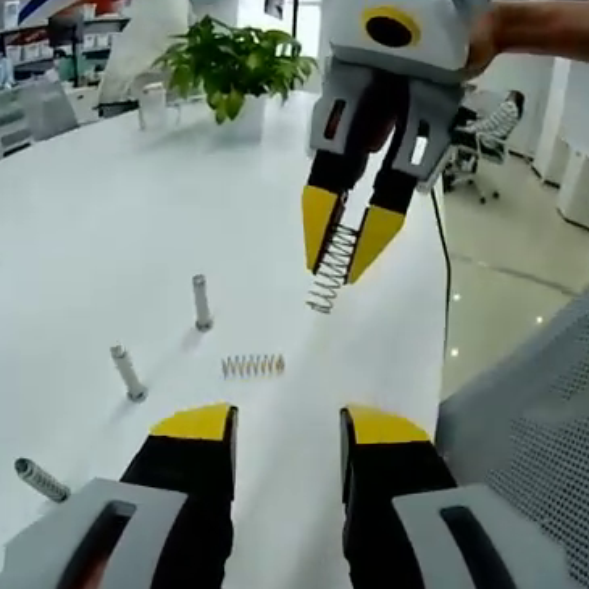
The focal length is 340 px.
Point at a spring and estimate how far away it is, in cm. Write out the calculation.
Location: (236, 365)
Opposite edges: (223, 367), (284, 364)
Span in pixels = √((284 − 223)² + (367 − 364)²) = 61 px
Real span ≈ 5.3 cm
Depth = focal length × real span / span in pixels = 340 × 5.3 / 61 = 29.5 cm
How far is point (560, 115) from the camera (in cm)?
306.9
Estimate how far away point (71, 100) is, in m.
2.420
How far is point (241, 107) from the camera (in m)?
0.782
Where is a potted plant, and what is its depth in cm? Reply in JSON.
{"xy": [241, 66], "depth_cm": 70.7}
